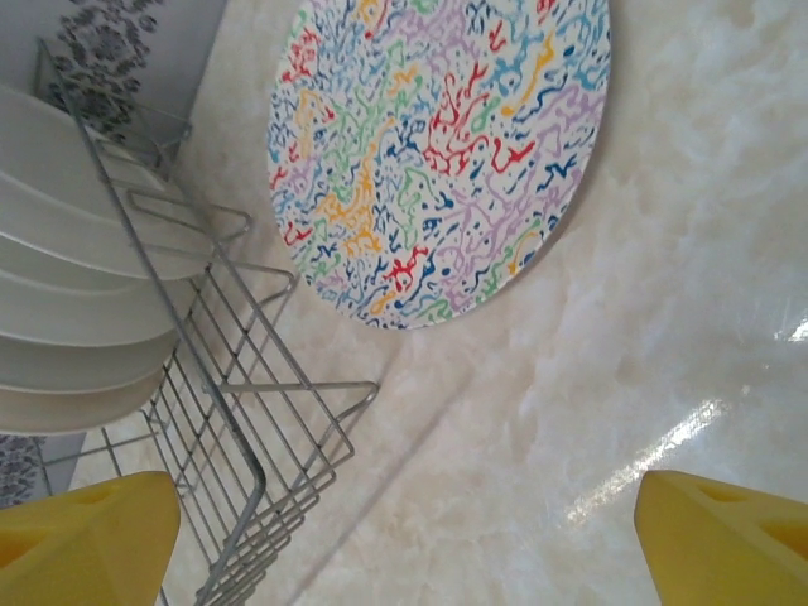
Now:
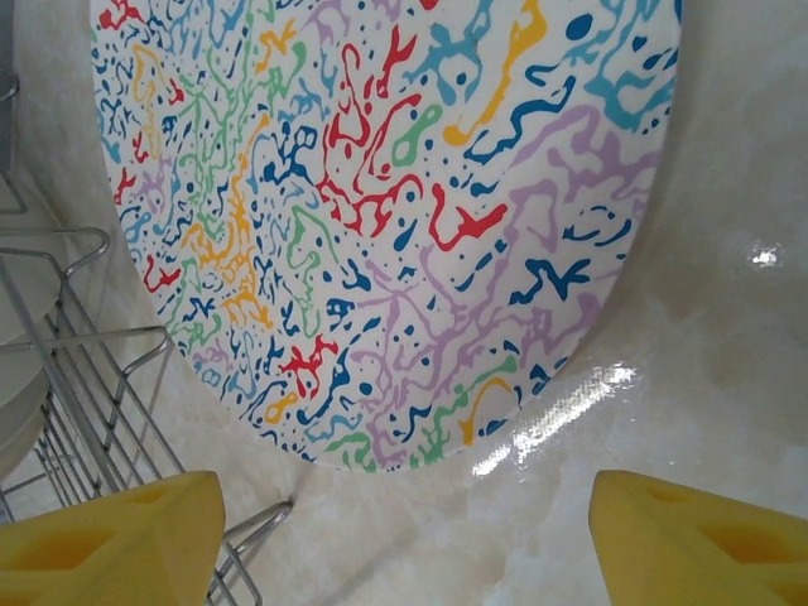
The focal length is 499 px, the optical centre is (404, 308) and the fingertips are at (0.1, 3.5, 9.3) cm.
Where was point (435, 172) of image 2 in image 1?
[496, 132]
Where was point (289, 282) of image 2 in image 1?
[397, 216]
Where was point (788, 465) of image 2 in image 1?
[681, 249]
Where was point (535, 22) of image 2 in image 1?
[548, 52]
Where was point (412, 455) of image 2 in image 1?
[477, 296]
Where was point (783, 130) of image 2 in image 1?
[660, 87]
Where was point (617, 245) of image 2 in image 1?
[589, 141]
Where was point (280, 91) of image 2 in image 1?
[404, 103]
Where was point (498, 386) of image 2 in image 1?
[530, 237]
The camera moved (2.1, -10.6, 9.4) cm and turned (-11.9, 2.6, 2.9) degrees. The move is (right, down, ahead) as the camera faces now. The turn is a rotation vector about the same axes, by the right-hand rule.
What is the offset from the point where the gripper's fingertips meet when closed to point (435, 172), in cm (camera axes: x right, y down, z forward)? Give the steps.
In image 1: (496, 132)
Lens distortion: small
Corrected for the turn = (496, 132) rotated by (11.9, -2.6, -2.9) degrees = (468, 2)
Shift in y = 2 - 172 = -170 px
Pixels from centre = 2 - 308 = -306 px
Depth = (focal length * move down - pixels from centre * move ahead) / shift = (499 * (-10.6) - (-306) * 9.4) / (-170) = (-5289.4 - (-2876.4)) / (-170) = -2413 / (-170) = 14.2 cm
Right of the camera = (x - centre x) * depth / focal length = (435 - 404) * 14.2 / 499 = 0.9 cm
Down from the camera = (y - centre y) * depth / focal length = (172 - 308) * 14.2 / 499 = -3.9 cm
Offset = (right, down, depth) - fingertips = (0.9, -3.9, 14.2) - (0.1, 3.5, 9.3) = (0.8, -7.4, 4.9) cm
Is that point where the fingertips would close? no
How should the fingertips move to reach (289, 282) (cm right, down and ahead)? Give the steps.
In image 1: (397, 216)
Lens distortion: small
Corrected for the turn = (397, 216) rotated by (11.9, -2.6, -2.9) degrees = (365, 104)
Shift in y = 104 - 282 = -178 px
Pixels from centre = 104 - 308 = -204 px
Depth = (focal length * move down - pixels from centre * move ahead) / shift = (499 * (-10.6) - (-204) * 9.4) / (-178) = (-5289.4 - (-1917.6)) / (-178) = -3371.8 / (-178) = 18.9 cm
Right of the camera = (x - centre x) * depth / focal length = (289 - 404) * 18.9 / 499 = -4.4 cm
Down from the camera = (y - centre y) * depth / focal length = (282 - 308) * 18.9 / 499 = -1.0 cm
Offset = (right, down, depth) - fingertips = (-4.4, -1.0, 18.9) - (0.1, 3.5, 9.3) = (-4.5, -4.5, 9.6) cm
Is that point where the fingertips would close? no
